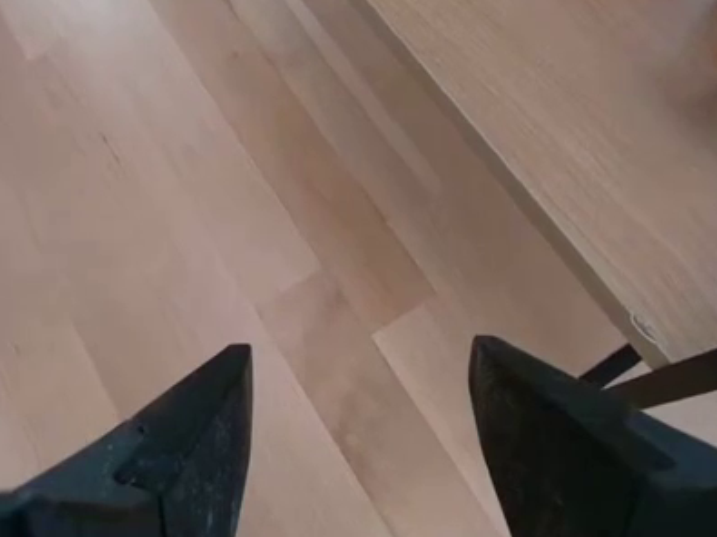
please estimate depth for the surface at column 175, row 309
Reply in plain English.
Maybe 329 mm.
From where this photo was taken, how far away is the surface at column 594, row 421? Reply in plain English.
About 76 mm.
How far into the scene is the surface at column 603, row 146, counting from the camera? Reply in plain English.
Roughly 213 mm from the viewpoint.
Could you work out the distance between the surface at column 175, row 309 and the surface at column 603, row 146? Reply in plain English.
It's about 232 mm.
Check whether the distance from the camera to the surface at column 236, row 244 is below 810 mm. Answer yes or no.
yes
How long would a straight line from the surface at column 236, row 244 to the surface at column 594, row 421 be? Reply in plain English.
approx 292 mm
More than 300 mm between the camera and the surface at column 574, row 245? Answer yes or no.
no
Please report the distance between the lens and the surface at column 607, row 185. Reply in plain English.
The surface at column 607, row 185 sits about 208 mm away.
